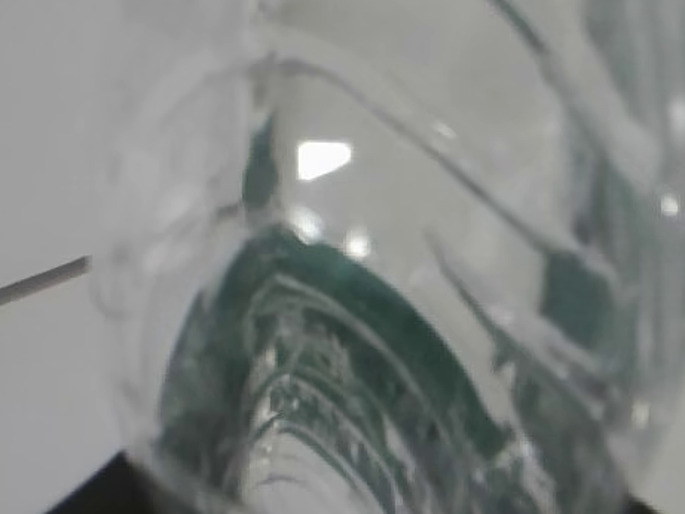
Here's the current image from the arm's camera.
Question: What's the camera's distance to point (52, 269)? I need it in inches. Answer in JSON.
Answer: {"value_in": 13.7}

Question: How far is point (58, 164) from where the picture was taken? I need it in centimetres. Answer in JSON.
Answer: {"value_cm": 34.0}

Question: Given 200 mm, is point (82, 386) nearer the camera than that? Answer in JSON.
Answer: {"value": false}

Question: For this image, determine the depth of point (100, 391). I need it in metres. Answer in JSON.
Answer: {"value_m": 0.372}

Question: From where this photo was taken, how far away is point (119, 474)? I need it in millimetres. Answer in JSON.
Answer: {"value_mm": 86}

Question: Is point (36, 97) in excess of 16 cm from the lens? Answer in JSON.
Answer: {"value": true}

